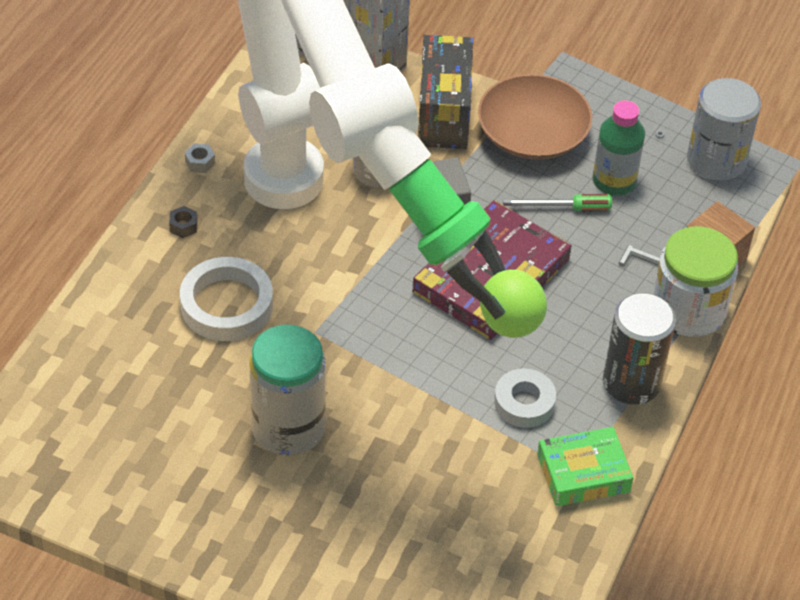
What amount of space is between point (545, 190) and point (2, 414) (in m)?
0.705

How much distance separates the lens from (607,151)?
2.334 metres

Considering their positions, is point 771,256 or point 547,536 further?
point 771,256

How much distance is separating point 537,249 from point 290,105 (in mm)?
331

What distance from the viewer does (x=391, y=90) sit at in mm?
1847

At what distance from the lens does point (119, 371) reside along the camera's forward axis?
86.13 inches

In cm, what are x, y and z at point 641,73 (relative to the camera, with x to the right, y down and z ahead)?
(47.3, -44.3, 384.6)

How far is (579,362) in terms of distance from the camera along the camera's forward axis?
7.275 ft

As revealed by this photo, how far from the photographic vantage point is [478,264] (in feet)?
7.446

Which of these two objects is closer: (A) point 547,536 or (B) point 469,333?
(A) point 547,536

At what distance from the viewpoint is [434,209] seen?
1.859m

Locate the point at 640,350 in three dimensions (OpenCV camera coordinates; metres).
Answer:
(0.257, 0.054, 2.102)

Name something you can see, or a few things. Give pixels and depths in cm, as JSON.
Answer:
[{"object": "jar", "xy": [697, 279], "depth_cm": 216.9}, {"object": "can", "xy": [723, 129], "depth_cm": 233.2}]

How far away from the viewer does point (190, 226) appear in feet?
7.573

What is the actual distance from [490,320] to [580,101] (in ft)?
2.102

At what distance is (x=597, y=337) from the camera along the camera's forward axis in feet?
7.354

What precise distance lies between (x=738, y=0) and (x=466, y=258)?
1.907m

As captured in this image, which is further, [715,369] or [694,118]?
[715,369]
